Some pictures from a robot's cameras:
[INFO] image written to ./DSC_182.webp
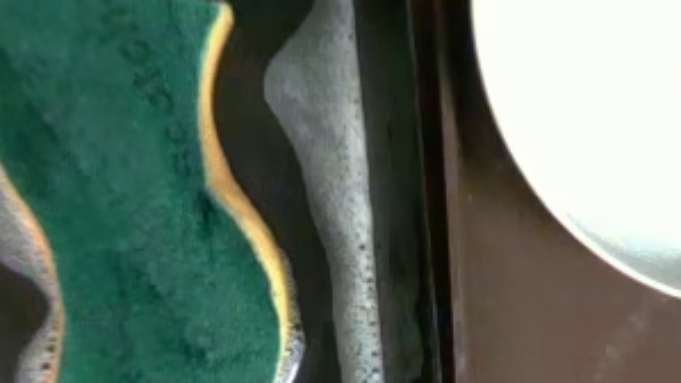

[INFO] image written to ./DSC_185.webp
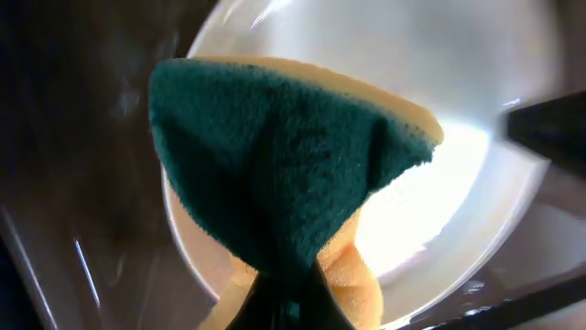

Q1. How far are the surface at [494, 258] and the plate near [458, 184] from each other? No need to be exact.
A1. Just about 0.08 m.

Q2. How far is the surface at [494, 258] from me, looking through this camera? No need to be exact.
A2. It's 0.21 m away.

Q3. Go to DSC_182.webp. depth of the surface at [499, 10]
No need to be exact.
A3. Roughly 0.23 m from the viewpoint.

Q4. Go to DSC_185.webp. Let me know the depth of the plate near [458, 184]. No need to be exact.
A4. 0.18 m or so.

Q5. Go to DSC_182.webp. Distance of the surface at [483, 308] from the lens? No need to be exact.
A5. I'd say 0.23 m.

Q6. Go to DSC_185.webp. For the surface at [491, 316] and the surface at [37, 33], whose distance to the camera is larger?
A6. The surface at [491, 316] sits farther back.

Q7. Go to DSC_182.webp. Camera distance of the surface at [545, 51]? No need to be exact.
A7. 0.25 m, roughly.

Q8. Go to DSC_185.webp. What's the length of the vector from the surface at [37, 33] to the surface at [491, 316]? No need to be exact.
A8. roughly 0.31 m

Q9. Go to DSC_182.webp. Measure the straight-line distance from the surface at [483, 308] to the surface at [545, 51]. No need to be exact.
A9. Somewhere around 0.08 m.

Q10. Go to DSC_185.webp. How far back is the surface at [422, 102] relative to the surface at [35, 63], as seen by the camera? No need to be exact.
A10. 0.05 m, approximately.

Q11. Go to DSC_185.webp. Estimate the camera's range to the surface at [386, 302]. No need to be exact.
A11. Somewhere near 0.18 m.

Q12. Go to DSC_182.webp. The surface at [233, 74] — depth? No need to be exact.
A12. Roughly 0.23 m.

